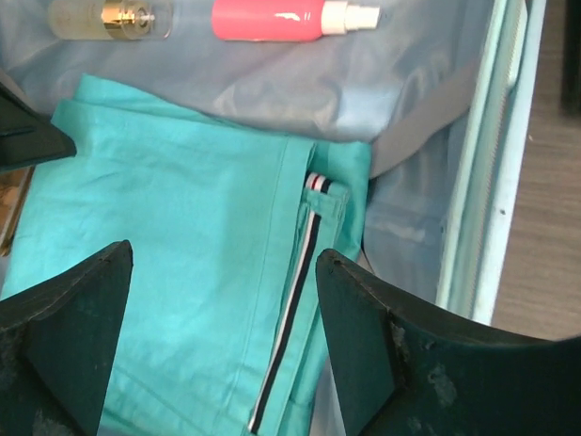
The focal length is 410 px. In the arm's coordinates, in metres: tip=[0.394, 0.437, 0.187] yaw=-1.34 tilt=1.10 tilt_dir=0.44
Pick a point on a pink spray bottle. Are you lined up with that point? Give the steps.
Pink spray bottle: at (278, 17)
Where the gripper would land if lowered vertically: (290, 268)
Error right in the picture: about -0.010 m
Error up in the picture: about 0.184 m
Picture right, in the arm's axes = (cos(yaw), sin(yaw)) = (cos(-1.34), sin(-1.34)) = (0.229, -0.973)
Picture up, in the arm's axes = (-sin(yaw), cos(yaw)) = (0.973, 0.229)
Move = error right * picture right + error up * picture up = -0.010 * (0.229, -0.973) + 0.184 * (0.973, 0.229) = (0.177, 0.052) m
Goal = tip + move = (0.394, 0.437) + (0.177, 0.052) = (0.571, 0.489) m
Distance to move = sqrt(0.177^2 + 0.052^2) = 0.184 m
Lined up (within 0.02 m)? 0.184 >= 0.02, so no
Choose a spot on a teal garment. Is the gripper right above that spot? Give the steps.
Teal garment: at (179, 182)
Where the gripper would land if lowered vertically: (290, 268)
Error right in the picture: about -0.078 m
Error up in the picture: about 0.061 m
Picture right, in the arm's axes = (cos(yaw), sin(yaw)) = (cos(-1.34), sin(-1.34)) = (0.229, -0.973)
Picture up, in the arm's axes = (-sin(yaw), cos(yaw)) = (0.973, 0.229)
Move = error right * picture right + error up * picture up = -0.078 * (0.229, -0.973) + 0.061 * (0.973, 0.229) = (0.041, 0.090) m
Goal = tip + move = (0.394, 0.437) + (0.041, 0.090) = (0.435, 0.527) m
Distance to move = sqrt(0.041^2 + 0.090^2) = 0.099 m
Lined up (within 0.02 m)? 0.099 >= 0.02, so no
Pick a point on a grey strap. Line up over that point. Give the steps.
Grey strap: at (442, 106)
Where the gripper would land if lowered vertically: (290, 268)
Error right in the picture: about 0.085 m
Error up in the picture: about 0.077 m
Picture right, in the arm's axes = (cos(yaw), sin(yaw)) = (cos(-1.34), sin(-1.34)) = (0.229, -0.973)
Picture up, in the arm's axes = (-sin(yaw), cos(yaw)) = (0.973, 0.229)
Move = error right * picture right + error up * picture up = 0.085 * (0.229, -0.973) + 0.077 * (0.973, 0.229) = (0.094, -0.065) m
Goal = tip + move = (0.394, 0.437) + (0.094, -0.065) = (0.488, 0.372) m
Distance to move = sqrt(0.094^2 + (-0.065)^2) = 0.114 m
Lined up before moving (within 0.02 m)? 0.114 >= 0.02, so no
